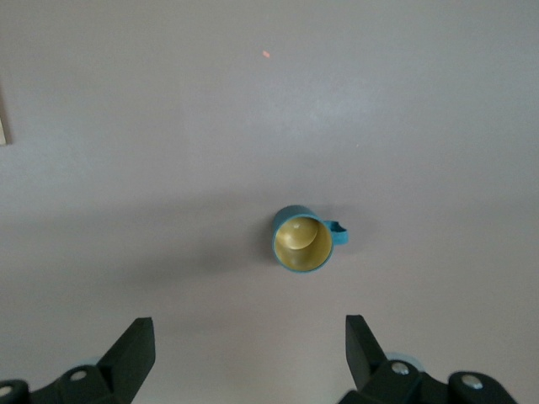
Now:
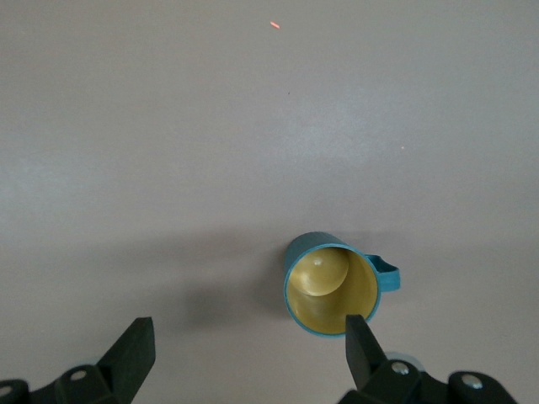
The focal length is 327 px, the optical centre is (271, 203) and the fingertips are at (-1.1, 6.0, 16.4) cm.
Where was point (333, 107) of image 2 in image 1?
[308, 116]
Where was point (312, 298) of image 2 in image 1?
[292, 250]
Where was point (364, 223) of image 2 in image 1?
[329, 199]
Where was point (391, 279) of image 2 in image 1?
[342, 236]
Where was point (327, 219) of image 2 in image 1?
[303, 195]
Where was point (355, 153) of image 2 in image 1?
[323, 149]
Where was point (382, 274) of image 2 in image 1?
[336, 233]
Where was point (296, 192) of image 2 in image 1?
[281, 176]
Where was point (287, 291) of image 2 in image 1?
[274, 245]
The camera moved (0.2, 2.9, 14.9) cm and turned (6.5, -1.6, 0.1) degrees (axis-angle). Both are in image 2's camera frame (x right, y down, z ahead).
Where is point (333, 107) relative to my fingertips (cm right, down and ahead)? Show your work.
In image 1: (308, 116)
Lens distortion: small
Corrected for the turn = (308, 116) rotated by (-6.5, 1.6, -0.1) degrees = (316, 154)
Disparity in y = 154 - 107 = 47 px
Pixels from centre = 154 - 203 = -49 px
Depth = (focal length * move down - pixels from centre * move ahead) / disparity = (327 * 2.9 - (-49) * 14.9) / 47 = (948.3 - (-730.1)) / 47 = 1678.4 / 47 = 35.7 cm
Right of the camera = (x - centre x) * depth / focal length = (333 - 271) * 35.7 / 327 = 6.8 cm
Down from the camera = (y - centre y) * depth / focal length = (107 - 203) * 35.7 / 327 = -10.5 cm
From the fingertips = (right, down, depth) - fingertips = (6.8, -10.5, 35.7) - (-1.1, 6.0, 16.4) = (7.9, -16.5, 19.3) cm
Is that point where the fingertips would close? no
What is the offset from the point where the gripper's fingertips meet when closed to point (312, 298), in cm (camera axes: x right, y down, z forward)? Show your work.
In image 1: (292, 250)
Lens distortion: small, but the shift is too small to rely on once the turn is undone
Depth by eye ~ 36.0 cm
Right of the camera = (x - centre x) * depth / focal length = (312 - 271) * 36.0 / 327 = 4.5 cm
Down from the camera = (y - centre y) * depth / focal length = (298 - 203) * 36.0 / 327 = 10.5 cm
From the fingertips = (right, down, depth) - fingertips = (4.5, 10.5, 36.0) - (-1.1, 6.0, 16.4) = (5.6, 4.5, 19.6) cm
Is that point where the fingertips would close? no
